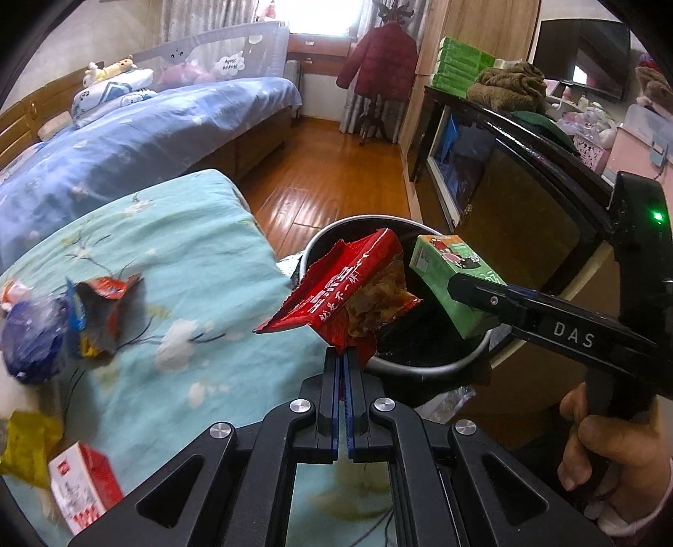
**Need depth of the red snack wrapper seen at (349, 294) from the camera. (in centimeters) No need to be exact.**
The depth is 11 centimeters.

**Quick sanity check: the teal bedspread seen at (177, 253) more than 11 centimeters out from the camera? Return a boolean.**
True

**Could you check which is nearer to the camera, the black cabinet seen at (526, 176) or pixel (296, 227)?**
Pretty sure it's the black cabinet seen at (526, 176).

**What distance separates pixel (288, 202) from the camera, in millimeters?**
1111 millimeters or so.

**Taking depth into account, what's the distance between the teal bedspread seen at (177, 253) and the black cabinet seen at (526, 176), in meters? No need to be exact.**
My estimate is 0.64 meters.

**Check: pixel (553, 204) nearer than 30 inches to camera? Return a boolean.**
True

